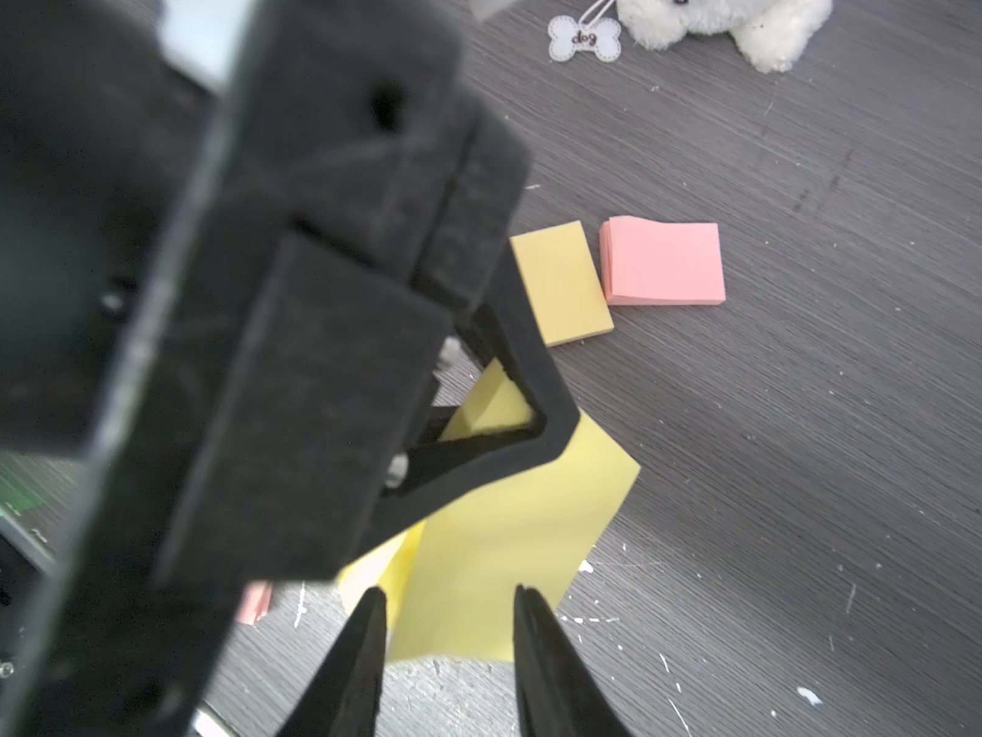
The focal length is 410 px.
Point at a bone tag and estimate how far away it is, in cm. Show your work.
Location: (585, 39)
Edge pixels: (547, 31), (622, 31)
Apparent span = 622 - 547 = 75 px
Real span ~ 5.6 cm
Distance = focal length * real span / apparent span = 410 * 5.6 / 75 = 30.6 cm
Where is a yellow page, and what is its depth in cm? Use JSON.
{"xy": [501, 548], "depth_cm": 12.6}
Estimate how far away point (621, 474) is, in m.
0.148
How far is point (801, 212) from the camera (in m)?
0.282
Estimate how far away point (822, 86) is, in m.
0.300
